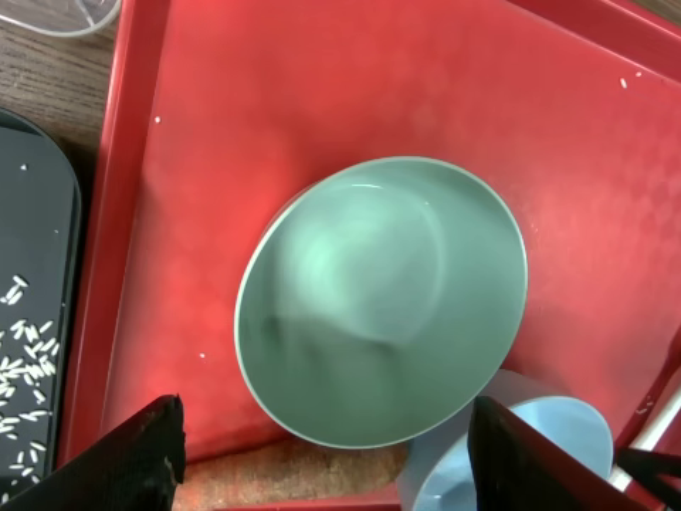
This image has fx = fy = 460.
Query: If you stretched a string from pixel (53, 469) straight to pixel (463, 92), how long would it be?
[A] 166 mm
[B] 551 mm
[C] 370 mm
[D] 248 mm
Result: [D]
Query: Pixel (53, 469): less than 100 mm from camera?
[A] Yes
[B] No
Result: [B]
Query: In this photo, does pixel (463, 92) lie less than 300 mm from the point the shot was taken from?
[A] Yes
[B] No
Result: [A]
Query: Compute the depth of pixel (582, 339) in camera coordinates.
[A] 64 mm
[B] 134 mm
[C] 278 mm
[D] 31 mm
Result: [C]
Query: pixel (27, 205) vs pixel (498, 90), which is further away
[A] pixel (27, 205)
[B] pixel (498, 90)
Result: [B]
Query: From the viewpoint of this shot, is pixel (352, 92) under 400 mm away?
[A] Yes
[B] No
Result: [A]
Query: Work out how far pixel (281, 457) is from the camera's viewpoint.
[A] 324 mm
[B] 478 mm
[C] 148 mm
[D] 219 mm
Result: [D]
